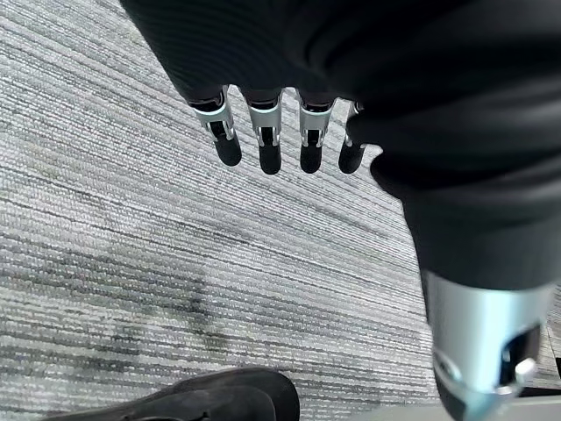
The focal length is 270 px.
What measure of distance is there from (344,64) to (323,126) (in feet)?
0.351

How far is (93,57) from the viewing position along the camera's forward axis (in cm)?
29.8

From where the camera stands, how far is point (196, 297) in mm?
271

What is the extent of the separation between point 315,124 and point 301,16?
0.335 ft

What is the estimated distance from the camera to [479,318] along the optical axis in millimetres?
66

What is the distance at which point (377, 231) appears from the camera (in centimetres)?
46.0

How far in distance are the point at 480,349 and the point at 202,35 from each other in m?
0.107

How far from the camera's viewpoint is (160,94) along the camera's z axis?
0.326 metres

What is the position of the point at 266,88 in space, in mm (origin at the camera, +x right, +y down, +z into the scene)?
(-7, -46, 91)

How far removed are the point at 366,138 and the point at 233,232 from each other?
26.6 centimetres

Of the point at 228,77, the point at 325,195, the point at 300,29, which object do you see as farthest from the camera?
the point at 325,195

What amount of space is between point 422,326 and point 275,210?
0.307 metres

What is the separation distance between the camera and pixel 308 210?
1.290 feet

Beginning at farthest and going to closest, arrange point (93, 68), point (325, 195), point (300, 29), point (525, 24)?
1. point (325, 195)
2. point (93, 68)
3. point (300, 29)
4. point (525, 24)

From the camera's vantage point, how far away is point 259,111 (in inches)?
5.70

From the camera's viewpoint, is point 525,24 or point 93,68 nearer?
point 525,24

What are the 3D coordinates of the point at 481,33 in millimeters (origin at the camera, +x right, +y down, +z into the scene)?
(29, -29, 41)

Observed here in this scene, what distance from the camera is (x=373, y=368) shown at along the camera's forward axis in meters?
0.367

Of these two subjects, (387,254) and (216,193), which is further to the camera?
(387,254)

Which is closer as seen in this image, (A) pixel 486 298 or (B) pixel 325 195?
(A) pixel 486 298

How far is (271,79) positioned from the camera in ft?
0.273

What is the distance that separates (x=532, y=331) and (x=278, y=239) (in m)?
0.292

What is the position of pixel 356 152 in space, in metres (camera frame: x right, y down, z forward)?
(0.046, -0.048, 0.179)
